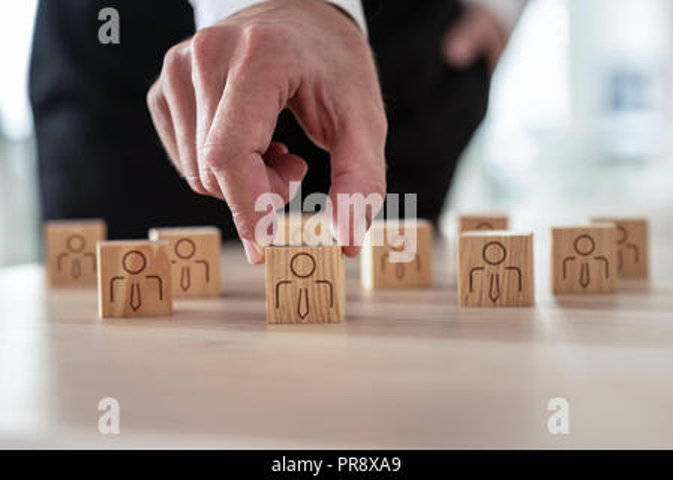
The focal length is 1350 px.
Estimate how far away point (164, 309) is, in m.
0.558
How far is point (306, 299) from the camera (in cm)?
52.6
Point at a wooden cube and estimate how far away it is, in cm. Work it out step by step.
Pixel: (305, 284)
Opposite edges: (266, 257), (343, 311)
Size in the image = sqrt((343 - 266)^2 + (311 - 257)^2) = 94 px
Actual size ≈ 3.7 cm
Distance = focal length * actual size / size in the image = 1350 * 3.7 / 94 = 53.1 cm
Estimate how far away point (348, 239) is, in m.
0.527
